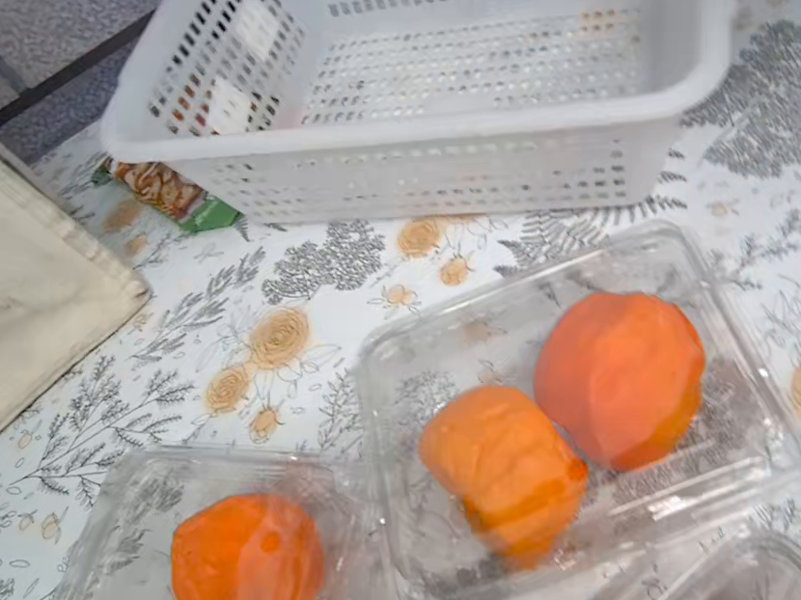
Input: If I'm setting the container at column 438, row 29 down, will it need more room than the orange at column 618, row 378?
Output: Yes.
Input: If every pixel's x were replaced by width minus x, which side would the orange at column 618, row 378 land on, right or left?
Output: Left.
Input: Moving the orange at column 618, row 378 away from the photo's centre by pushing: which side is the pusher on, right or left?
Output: Left.
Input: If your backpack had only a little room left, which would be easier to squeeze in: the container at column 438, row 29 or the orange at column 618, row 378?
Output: The orange.
